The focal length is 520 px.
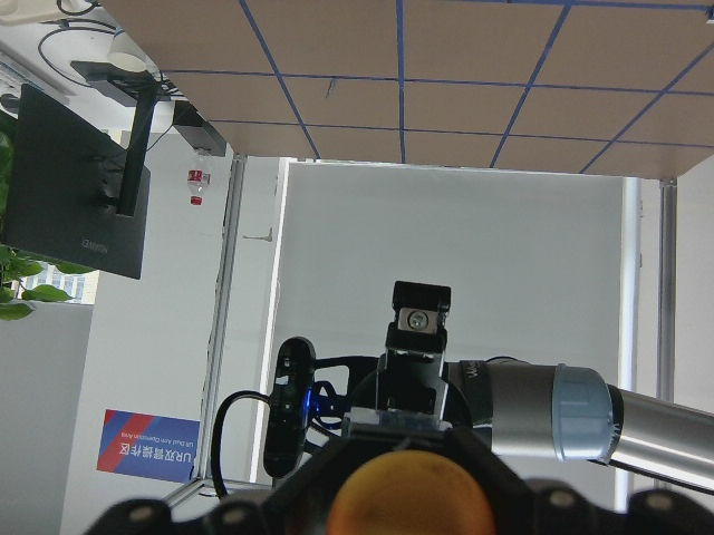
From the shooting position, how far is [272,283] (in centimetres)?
260.9

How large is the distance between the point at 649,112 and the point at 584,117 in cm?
12.1

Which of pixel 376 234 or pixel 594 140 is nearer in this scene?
pixel 594 140

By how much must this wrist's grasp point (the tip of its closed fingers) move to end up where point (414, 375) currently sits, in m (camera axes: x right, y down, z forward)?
(0.016, -0.003, 0.102)

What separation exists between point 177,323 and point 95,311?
438 mm

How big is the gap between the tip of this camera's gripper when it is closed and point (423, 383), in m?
0.105

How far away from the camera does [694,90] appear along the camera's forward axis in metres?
0.932

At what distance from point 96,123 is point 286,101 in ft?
2.491

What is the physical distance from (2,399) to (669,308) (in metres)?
3.038

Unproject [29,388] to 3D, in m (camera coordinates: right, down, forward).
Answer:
(-1.707, 0.627, 2.674)

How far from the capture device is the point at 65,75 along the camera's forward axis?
126.0 cm

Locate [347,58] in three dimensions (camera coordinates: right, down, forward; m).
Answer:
(-0.021, -0.375, 0.930)

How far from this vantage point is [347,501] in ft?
0.389

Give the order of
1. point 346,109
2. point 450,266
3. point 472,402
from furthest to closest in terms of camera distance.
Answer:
point 450,266, point 346,109, point 472,402

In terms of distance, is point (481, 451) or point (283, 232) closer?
point (481, 451)

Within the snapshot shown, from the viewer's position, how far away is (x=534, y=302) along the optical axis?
247.4 cm

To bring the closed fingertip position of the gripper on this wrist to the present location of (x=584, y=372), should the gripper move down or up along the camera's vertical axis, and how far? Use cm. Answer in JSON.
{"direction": "down", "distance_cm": 3.1}

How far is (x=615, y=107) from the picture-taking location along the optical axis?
102.6 centimetres

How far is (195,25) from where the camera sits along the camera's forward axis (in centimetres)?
86.6

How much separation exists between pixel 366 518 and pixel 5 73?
59.64 inches

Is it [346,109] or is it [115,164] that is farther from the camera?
[115,164]

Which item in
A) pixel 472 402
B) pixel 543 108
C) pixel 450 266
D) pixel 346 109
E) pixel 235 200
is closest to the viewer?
pixel 472 402

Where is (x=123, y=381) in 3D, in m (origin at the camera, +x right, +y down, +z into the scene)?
(-1.160, 0.562, 2.549)

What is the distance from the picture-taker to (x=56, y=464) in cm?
261.4

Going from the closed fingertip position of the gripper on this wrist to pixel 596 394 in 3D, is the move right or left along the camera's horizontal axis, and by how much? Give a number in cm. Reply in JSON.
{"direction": "right", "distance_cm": 18.1}

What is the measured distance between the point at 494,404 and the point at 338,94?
0.821 meters

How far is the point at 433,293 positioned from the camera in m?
0.262
